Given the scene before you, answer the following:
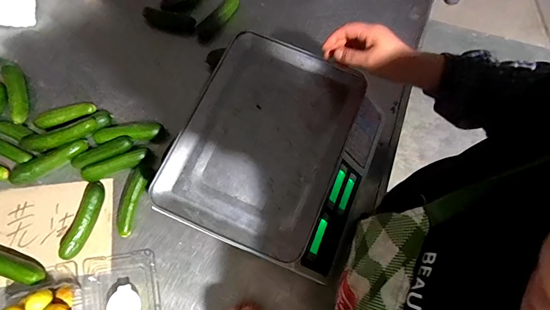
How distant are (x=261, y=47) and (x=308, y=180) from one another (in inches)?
9.50

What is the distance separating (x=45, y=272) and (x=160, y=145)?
0.280m

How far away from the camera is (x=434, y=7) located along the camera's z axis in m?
1.648

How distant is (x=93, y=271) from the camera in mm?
547

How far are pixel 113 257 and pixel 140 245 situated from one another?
0.156ft

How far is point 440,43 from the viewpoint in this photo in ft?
4.716

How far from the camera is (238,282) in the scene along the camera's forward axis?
1.791ft

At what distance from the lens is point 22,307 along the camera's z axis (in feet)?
1.607

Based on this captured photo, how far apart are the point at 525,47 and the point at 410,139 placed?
787mm

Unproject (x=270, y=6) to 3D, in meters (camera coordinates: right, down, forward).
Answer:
(-0.010, -0.328, 0.720)

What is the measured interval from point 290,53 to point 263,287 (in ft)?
1.294

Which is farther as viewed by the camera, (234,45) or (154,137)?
(154,137)

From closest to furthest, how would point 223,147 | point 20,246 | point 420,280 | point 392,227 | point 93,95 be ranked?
point 420,280, point 392,227, point 223,147, point 20,246, point 93,95

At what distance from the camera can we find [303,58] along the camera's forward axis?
55.3cm

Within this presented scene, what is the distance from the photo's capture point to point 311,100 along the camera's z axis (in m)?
0.540

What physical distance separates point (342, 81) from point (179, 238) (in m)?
0.388

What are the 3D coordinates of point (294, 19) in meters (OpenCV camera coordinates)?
(0.043, -0.300, 0.726)

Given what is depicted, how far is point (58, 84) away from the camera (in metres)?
0.655

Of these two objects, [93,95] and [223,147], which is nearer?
[223,147]

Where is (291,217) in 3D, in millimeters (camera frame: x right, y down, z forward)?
(24, 93, 482)

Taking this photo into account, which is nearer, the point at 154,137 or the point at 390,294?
the point at 390,294

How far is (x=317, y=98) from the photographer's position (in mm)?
541

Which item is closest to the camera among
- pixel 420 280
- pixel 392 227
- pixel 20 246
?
pixel 420 280
